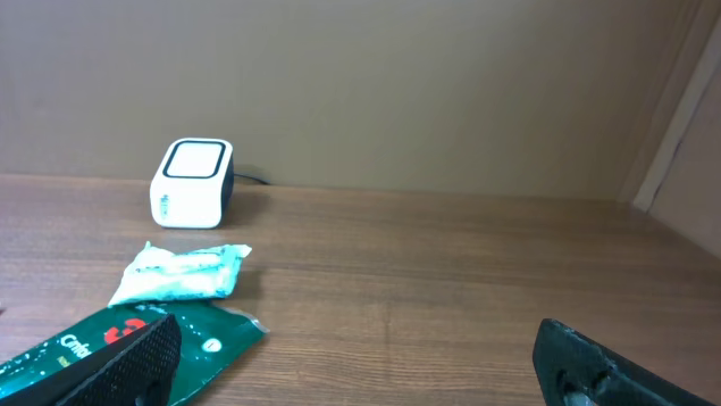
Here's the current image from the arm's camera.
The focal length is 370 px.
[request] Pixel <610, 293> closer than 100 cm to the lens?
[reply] Yes
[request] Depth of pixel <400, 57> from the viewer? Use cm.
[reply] 55.3 cm
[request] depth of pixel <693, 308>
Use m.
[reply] 0.406 m
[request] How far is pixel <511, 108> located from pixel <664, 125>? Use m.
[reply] 0.262 m
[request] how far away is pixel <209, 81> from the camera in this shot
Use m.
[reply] 0.556 m
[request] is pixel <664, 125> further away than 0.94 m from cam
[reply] No
